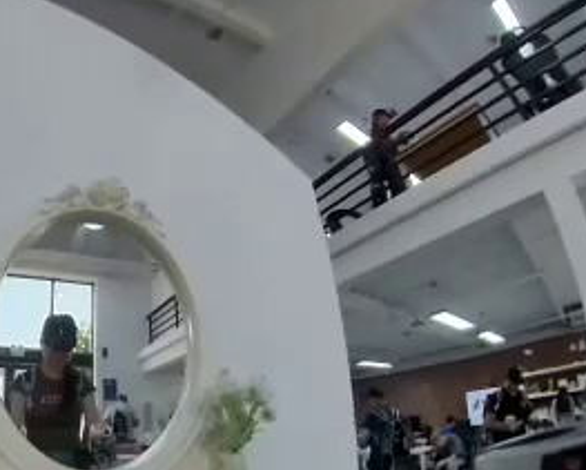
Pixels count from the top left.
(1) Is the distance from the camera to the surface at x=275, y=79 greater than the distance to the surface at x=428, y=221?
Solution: Yes
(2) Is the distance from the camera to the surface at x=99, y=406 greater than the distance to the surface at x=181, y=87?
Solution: No
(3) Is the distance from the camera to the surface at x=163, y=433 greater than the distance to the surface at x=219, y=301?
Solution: No
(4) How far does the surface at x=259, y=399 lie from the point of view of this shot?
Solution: 64.5 cm
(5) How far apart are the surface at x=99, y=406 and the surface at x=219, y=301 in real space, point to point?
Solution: 41.4 cm
